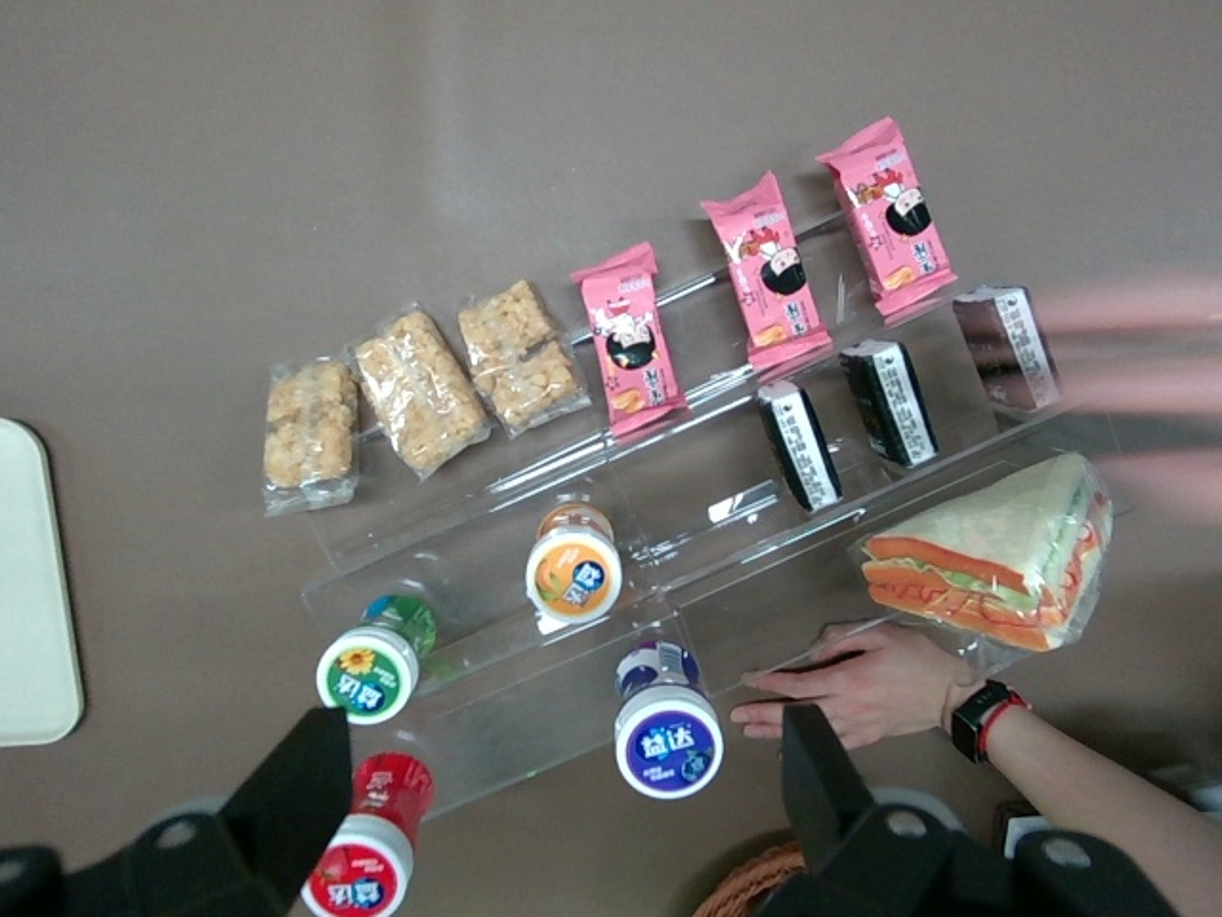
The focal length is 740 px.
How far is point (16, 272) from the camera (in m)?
0.550
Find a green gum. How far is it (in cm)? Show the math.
Location: (369, 675)
Edges: (349, 628), (413, 692)
Size in pixels = sqrt((413 - 349)**2 + (692 - 628)**2) = 91 px
Physical size ~ 5.2 cm
Depth = focal length * physical size / size in pixels = 740 * 5.2 / 91 = 42.3 cm
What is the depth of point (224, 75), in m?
0.534
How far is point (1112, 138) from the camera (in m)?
0.554
